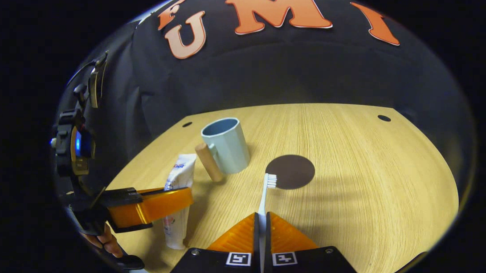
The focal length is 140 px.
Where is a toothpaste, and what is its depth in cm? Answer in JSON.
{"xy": [177, 226], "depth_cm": 15.2}
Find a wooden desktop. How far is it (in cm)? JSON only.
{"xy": [366, 185], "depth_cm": 19.5}
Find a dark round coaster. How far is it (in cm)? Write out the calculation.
Position in the image: (291, 171)
Endpoints: (266, 172), (315, 172)
Apparent size = 315 - 266 = 49 px
True size ≈ 9.5 cm
Distance = focal length × true size / apparent size = 140 × 9.5 / 49 = 27.1 cm
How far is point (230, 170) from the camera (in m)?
0.286
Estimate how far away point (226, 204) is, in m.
0.232
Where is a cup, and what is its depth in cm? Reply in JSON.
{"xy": [226, 145], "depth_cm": 24.5}
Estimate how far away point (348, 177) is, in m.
0.218
